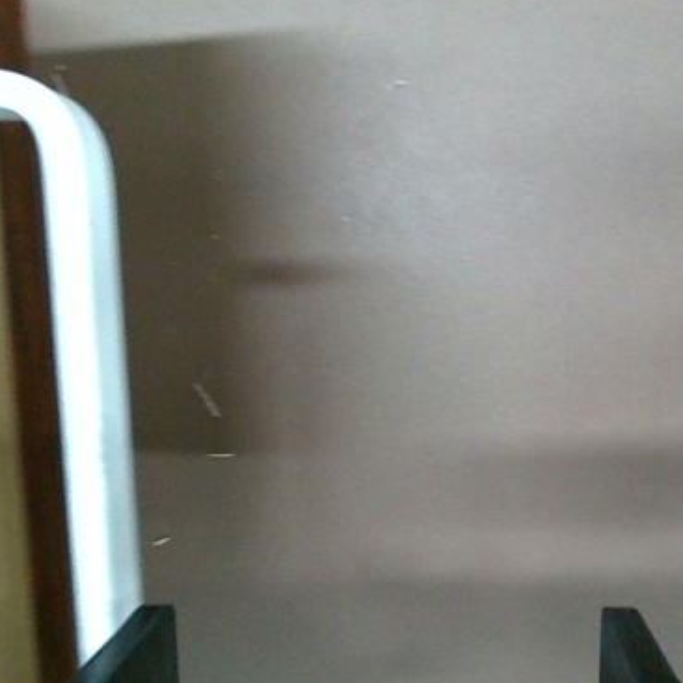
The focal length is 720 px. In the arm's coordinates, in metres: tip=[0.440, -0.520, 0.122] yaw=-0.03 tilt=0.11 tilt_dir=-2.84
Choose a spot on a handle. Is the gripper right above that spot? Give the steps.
Handle: pixel (86, 345)
Where the gripper would land: (443, 465)
Offset right in the picture ≈ -0.075 m
Offset up in the picture ≈ 0.064 m
Picture right, in the arm's axes = (cos(yaw), sin(yaw)) = (cos(-0.03), sin(-0.03)) = (1.000, -0.030)
Picture up, in the arm's axes = (-sin(yaw), cos(yaw)) = (0.030, 1.000)
Move = offset right × picture right + offset up × picture up = -0.075 × (1.000, -0.030) + 0.064 × (0.030, 1.000) = (-0.073, 0.066) m
Goal = tip + move = (0.440, -0.520) + (-0.073, 0.066) = (0.367, -0.454) m
Length of the move = √((-0.073)² + 0.066²) = 0.098 m
Lined up (within 0.02 m)? 0.098 ≥ 0.02, so no
